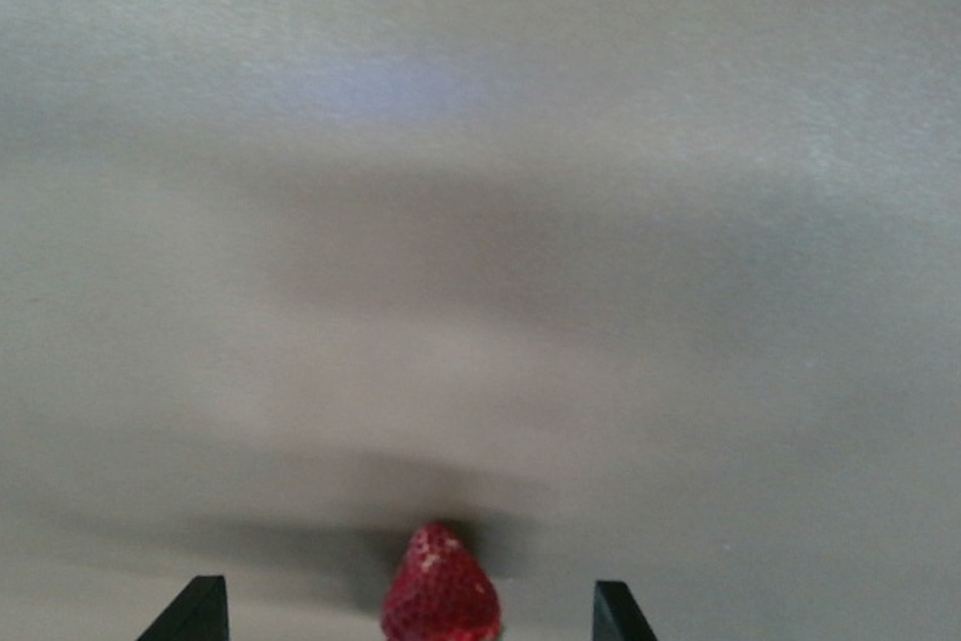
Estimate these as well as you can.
Tell the distance of the fingers tips to the strawberry.
approx. 1.7 centimetres
